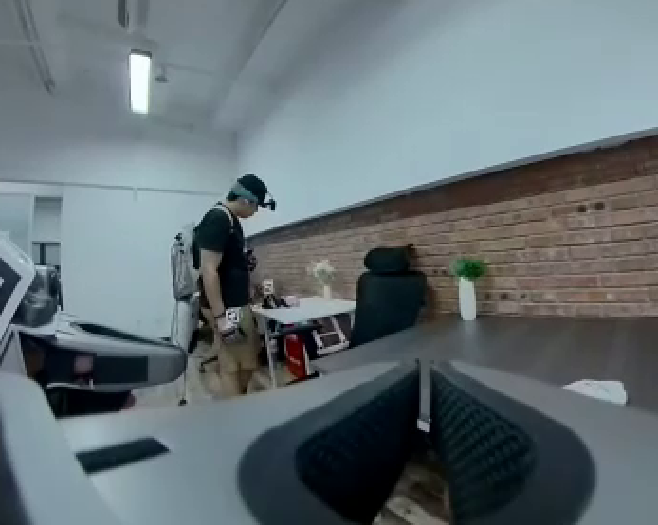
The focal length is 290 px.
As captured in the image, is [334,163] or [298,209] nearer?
[334,163]

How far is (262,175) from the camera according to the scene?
3385 millimetres

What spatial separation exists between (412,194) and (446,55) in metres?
0.792

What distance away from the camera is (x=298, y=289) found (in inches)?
115.58

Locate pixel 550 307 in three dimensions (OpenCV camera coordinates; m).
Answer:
(0.884, 0.222, 0.944)

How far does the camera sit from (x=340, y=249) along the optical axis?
7.391ft

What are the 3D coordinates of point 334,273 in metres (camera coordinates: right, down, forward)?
(0.043, 0.092, 2.347)

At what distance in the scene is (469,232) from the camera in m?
1.265

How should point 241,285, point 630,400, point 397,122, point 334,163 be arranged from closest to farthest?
point 630,400 → point 397,122 → point 241,285 → point 334,163

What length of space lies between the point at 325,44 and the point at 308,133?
2.704ft

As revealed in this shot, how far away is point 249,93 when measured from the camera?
11.074 ft

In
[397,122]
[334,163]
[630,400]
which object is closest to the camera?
[630,400]

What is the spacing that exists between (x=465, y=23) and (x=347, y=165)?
1140 mm

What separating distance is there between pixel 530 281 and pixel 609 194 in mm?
496

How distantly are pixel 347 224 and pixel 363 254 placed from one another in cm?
28.7

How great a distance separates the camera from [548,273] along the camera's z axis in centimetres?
94.1

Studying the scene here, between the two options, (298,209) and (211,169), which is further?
(211,169)

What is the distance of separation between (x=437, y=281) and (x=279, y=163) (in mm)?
2138

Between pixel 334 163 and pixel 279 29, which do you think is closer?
pixel 334 163

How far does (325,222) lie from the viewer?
7.996 feet

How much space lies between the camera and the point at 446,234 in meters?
1.387

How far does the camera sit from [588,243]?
0.787 meters

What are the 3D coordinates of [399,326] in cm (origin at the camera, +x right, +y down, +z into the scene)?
(34.6, 33.8, 144.9)
